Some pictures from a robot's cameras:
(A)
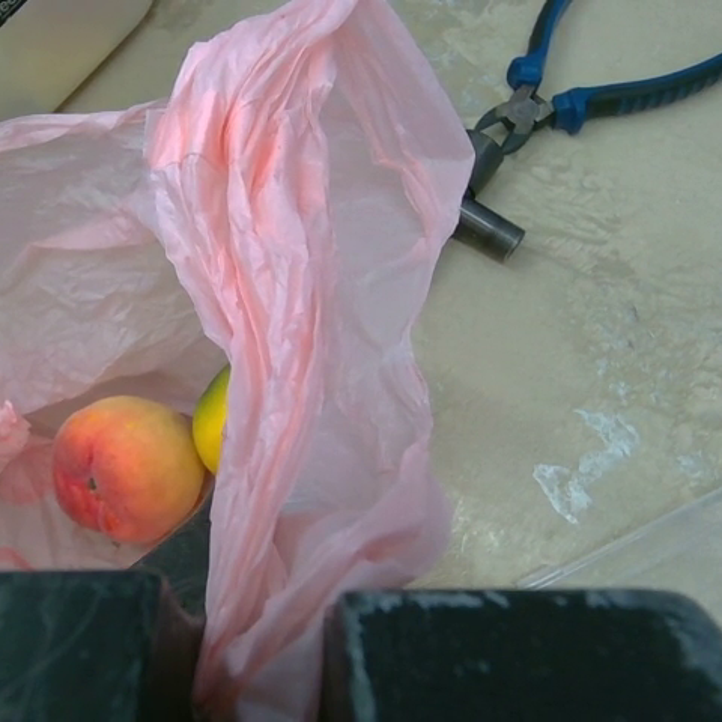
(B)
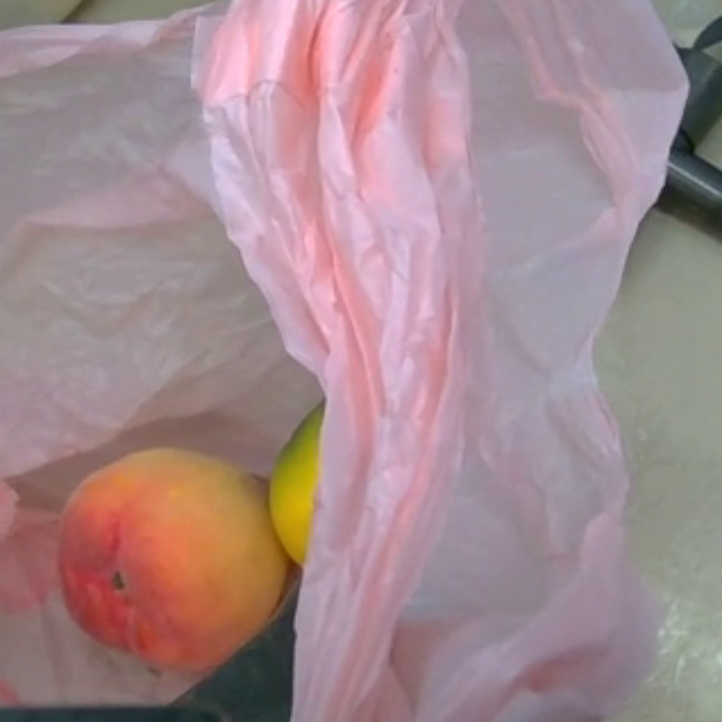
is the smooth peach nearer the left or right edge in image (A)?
Left
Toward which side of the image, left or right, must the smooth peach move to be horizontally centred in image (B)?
Right
